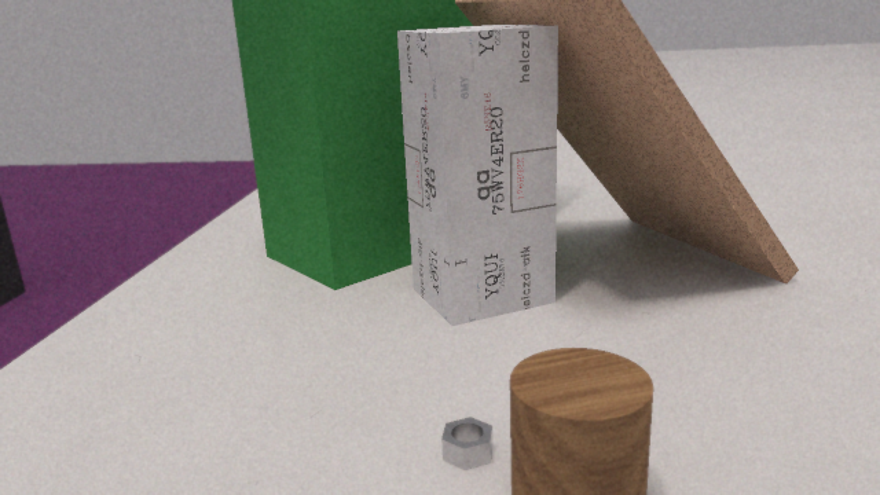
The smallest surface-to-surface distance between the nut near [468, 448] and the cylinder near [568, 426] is 0.8 centimetres.
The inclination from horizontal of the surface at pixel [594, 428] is 90 degrees.
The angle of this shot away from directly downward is 71 degrees.
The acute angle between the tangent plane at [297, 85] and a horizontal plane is 90 degrees.
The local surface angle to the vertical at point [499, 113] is 0 degrees.
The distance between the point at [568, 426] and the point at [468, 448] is 4.1 centimetres.
